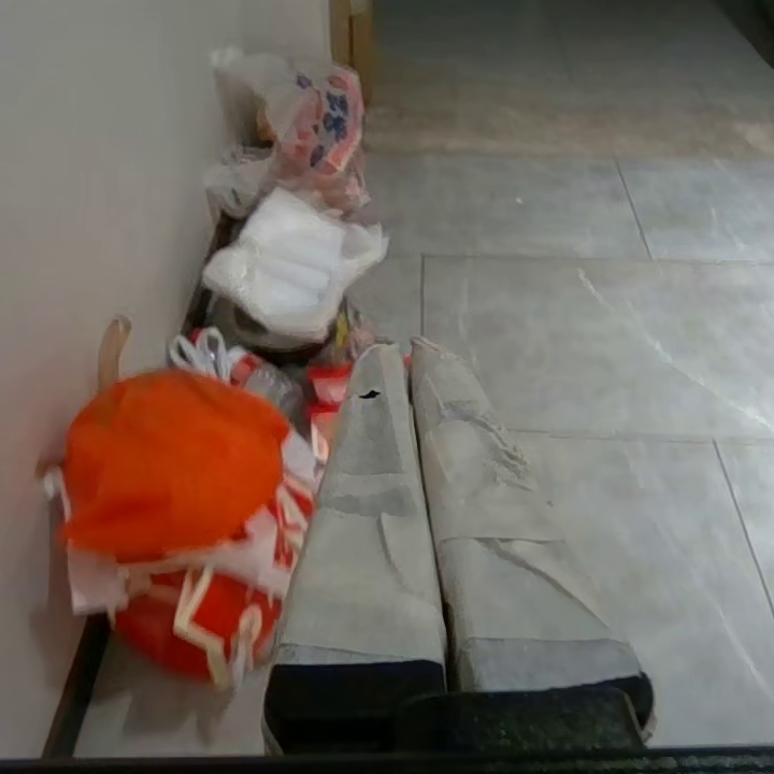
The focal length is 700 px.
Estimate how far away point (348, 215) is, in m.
1.35
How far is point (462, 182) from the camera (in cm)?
141.8
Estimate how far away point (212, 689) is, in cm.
75.4
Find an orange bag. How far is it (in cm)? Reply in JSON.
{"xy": [173, 442], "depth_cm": 59.6}
